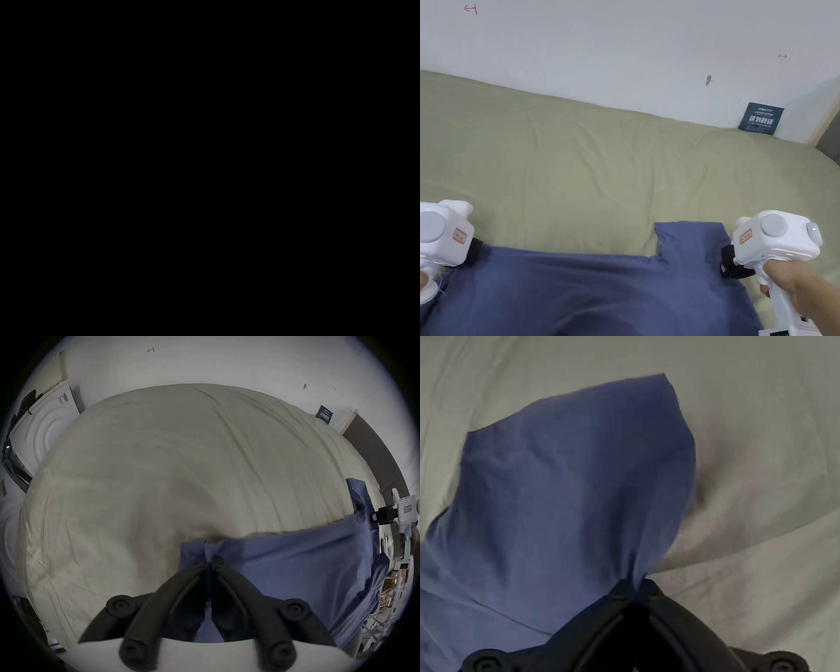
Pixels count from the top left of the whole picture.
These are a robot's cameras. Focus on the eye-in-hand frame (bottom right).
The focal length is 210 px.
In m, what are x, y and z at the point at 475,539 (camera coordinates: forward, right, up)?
(0.140, -0.122, -0.030)

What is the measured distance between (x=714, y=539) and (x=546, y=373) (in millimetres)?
196

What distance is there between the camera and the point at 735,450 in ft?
0.430

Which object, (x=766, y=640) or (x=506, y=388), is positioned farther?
(x=506, y=388)

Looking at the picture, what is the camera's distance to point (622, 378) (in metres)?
0.153

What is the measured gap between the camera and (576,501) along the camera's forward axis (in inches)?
5.21

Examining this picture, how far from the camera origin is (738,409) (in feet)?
0.448

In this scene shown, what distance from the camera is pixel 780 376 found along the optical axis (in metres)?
0.138

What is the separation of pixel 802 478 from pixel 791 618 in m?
0.100

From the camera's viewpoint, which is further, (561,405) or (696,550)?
(561,405)

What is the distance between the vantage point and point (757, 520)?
0.398 feet

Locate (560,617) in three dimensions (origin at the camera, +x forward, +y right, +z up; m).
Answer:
(0.125, -0.046, -0.075)

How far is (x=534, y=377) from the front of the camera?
16.5 centimetres

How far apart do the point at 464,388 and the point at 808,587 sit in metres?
0.384

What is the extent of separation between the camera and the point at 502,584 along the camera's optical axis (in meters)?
0.134

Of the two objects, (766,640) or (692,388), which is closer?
(766,640)

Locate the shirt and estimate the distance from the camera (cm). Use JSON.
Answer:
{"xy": [560, 495], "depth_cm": 13.6}
